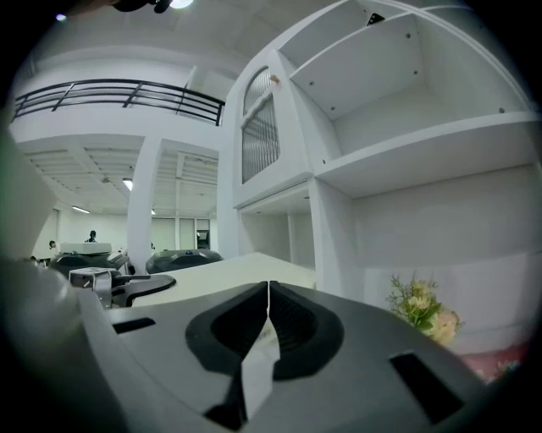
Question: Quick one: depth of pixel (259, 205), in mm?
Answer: About 323mm

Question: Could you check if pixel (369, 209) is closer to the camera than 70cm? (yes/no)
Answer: Yes

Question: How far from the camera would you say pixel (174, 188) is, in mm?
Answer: About 2475mm

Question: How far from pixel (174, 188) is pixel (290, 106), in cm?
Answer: About 320.5cm

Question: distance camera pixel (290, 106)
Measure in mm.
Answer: About 221mm

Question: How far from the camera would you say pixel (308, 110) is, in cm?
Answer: About 25.4cm

